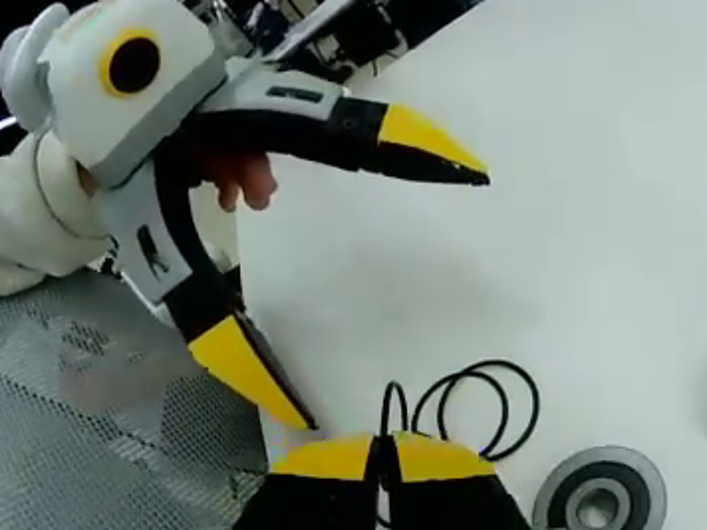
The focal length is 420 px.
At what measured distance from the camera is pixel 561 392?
140 millimetres

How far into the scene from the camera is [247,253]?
0.403 metres

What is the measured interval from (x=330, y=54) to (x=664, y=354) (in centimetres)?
410.0

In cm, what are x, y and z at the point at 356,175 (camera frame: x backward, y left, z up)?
(-36.6, -0.3, 7.9)

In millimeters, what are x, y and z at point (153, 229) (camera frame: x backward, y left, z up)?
(-154, 79, 13)

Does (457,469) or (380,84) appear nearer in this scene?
(457,469)

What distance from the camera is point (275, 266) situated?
1.146ft

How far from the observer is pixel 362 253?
0.283 meters

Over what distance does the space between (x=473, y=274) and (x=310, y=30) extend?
20.79 inches

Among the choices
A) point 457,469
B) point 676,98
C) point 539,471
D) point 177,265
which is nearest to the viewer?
point 457,469

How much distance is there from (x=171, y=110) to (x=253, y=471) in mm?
201

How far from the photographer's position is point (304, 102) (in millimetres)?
169

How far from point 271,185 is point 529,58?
10.56 inches

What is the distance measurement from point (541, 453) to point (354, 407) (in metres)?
0.095

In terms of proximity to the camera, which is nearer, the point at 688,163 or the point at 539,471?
the point at 539,471

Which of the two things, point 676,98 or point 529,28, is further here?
point 529,28

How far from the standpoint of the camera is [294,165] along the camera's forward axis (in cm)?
48.6

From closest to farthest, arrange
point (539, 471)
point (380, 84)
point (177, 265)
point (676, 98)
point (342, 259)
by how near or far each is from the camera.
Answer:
1. point (539, 471)
2. point (177, 265)
3. point (676, 98)
4. point (342, 259)
5. point (380, 84)

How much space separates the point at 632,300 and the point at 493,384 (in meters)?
0.067

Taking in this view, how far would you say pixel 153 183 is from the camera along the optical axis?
15.9cm

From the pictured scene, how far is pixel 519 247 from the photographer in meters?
0.200

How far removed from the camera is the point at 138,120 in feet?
0.462

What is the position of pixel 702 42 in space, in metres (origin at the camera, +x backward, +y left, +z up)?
(-0.190, -0.249, 0.154)
